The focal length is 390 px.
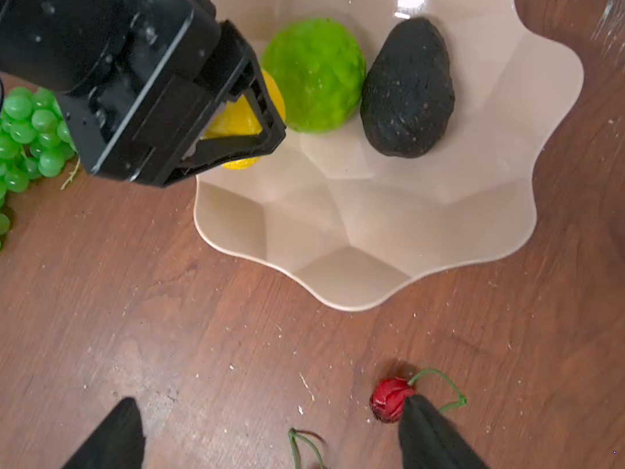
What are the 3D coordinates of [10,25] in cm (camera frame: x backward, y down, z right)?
(-10.4, -5.9, -9.2)

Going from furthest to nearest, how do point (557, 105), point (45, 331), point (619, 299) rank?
point (45, 331)
point (619, 299)
point (557, 105)

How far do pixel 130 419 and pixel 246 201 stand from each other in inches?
7.88

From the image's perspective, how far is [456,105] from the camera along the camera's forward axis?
283 mm

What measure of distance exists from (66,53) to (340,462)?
279mm

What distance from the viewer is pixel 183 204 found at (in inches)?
12.50

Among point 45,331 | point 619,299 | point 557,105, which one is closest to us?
point 557,105

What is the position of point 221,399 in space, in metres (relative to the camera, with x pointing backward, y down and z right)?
(-0.296, 0.115, -0.070)

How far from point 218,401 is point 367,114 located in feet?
0.734

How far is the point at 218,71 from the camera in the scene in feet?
0.460

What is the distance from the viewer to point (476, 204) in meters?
0.252

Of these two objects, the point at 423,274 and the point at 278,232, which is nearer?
the point at 423,274

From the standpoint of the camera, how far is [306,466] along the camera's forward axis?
285 mm

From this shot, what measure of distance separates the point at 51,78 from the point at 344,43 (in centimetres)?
18.0

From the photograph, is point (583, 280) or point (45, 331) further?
point (45, 331)

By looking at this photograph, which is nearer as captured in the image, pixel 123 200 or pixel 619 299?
pixel 619 299

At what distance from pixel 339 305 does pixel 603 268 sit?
18.7 centimetres

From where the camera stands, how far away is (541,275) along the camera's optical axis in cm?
28.5

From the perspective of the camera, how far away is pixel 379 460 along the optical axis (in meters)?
0.281

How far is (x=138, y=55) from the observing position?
0.124 metres

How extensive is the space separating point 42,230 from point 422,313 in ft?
1.075

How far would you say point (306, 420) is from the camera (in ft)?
0.948

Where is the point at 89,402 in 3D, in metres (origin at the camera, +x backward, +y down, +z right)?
(-0.307, 0.126, -0.180)
